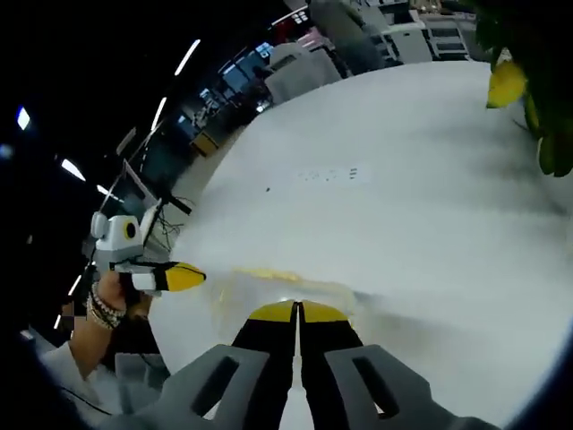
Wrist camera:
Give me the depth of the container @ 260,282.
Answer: Around 0.308 metres.
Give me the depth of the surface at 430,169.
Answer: Around 0.228 metres.
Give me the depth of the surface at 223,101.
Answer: Around 4.230 metres.
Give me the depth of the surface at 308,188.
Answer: Around 0.367 metres.
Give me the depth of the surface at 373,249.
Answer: Around 0.227 metres.
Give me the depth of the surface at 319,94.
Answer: Around 0.663 metres.
